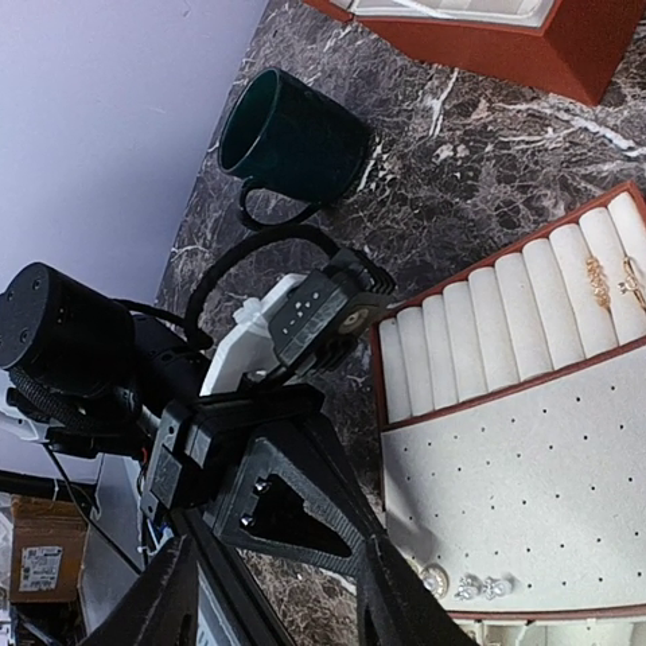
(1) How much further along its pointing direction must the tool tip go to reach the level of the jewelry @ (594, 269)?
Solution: The remaining forward travel before the fingers are even with the jewelry @ (594, 269) is 8 centimetres.
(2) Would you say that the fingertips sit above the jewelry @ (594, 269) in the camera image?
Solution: No.
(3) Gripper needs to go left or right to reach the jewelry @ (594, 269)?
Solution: Relative to the end effector, the jewelry @ (594, 269) falls on the right.
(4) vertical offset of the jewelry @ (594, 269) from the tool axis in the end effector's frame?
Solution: In gripper coordinates, the vertical correction needed to align with the jewelry @ (594, 269) is 4 centimetres up.
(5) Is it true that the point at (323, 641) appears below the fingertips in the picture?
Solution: Yes.
